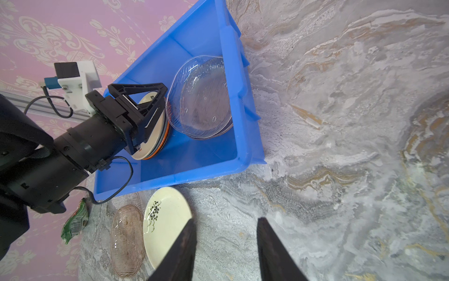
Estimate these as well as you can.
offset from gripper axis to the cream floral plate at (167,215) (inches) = left by 4.8, down by 8.0
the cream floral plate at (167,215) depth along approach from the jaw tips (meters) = 0.170
